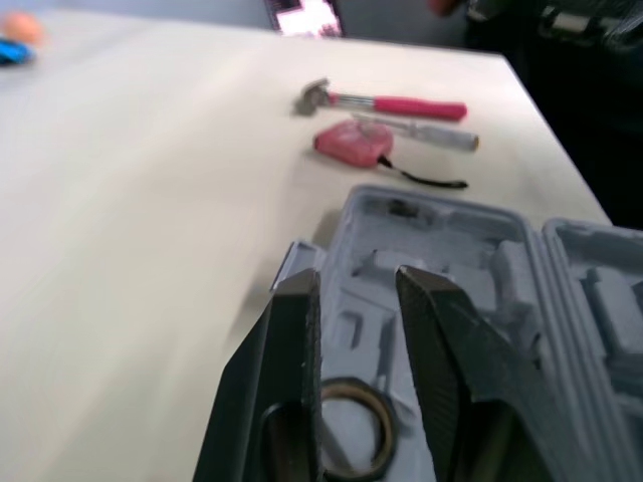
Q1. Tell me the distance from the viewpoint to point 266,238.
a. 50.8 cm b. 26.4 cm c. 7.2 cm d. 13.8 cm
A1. b.

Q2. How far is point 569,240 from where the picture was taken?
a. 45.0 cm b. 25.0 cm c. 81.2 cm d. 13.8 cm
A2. b.

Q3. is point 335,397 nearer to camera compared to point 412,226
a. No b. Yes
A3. b.

